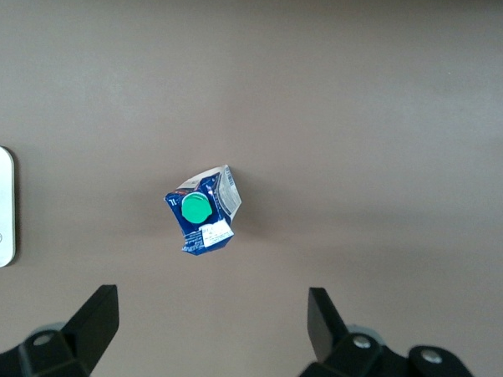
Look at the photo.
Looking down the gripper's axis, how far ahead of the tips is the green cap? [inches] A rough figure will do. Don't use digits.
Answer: eight inches
